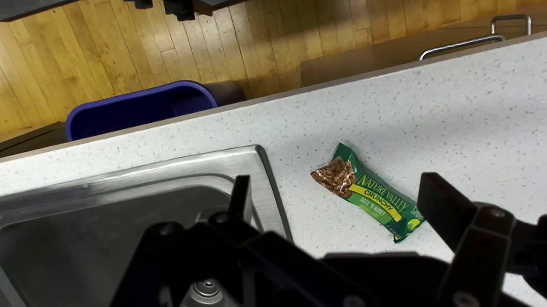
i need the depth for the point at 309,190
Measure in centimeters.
About 35.5 cm.
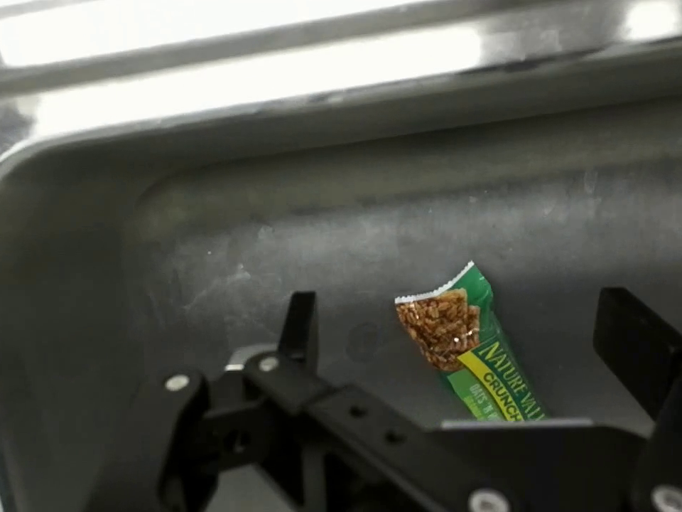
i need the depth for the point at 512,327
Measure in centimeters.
About 28.6 cm.
